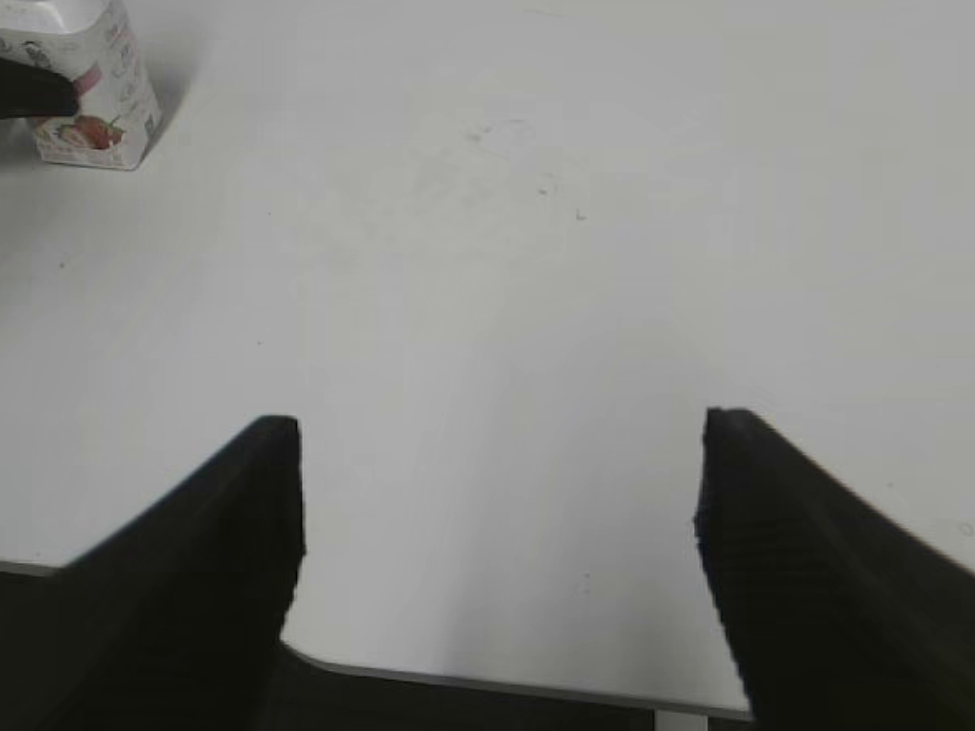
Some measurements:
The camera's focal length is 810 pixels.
1. If the gripper moves 0.6m in the direction it points, is it still short of the bottle at pixel x=93, y=73, or not?
no
2. Please tell me how far I should go up or down in the tool frame to center on the bottle at pixel x=93, y=73. Tell me briefly.
Move 0.004m up.
3. How far should you strafe to line up with the bottle at pixel x=93, y=73? Tell me briefly.
Close to 0.209m left.
